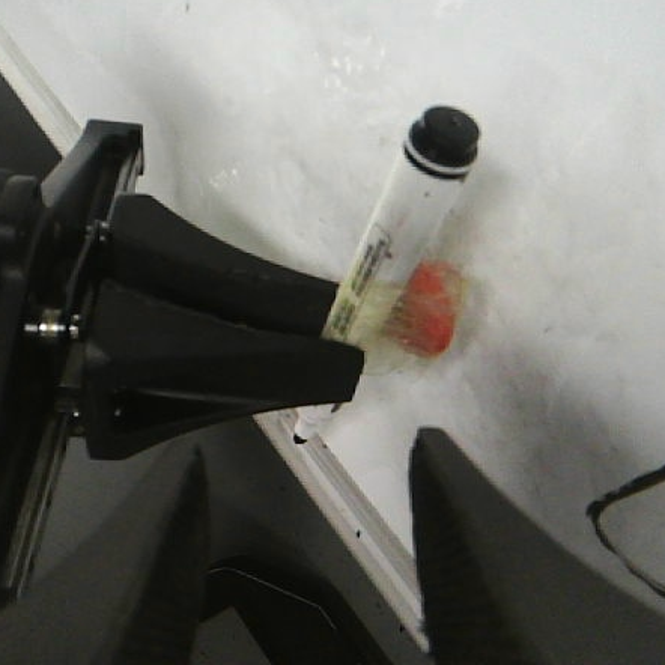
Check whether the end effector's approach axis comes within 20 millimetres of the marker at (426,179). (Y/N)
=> N
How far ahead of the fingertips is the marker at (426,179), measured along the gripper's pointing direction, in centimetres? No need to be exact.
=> 6 centimetres
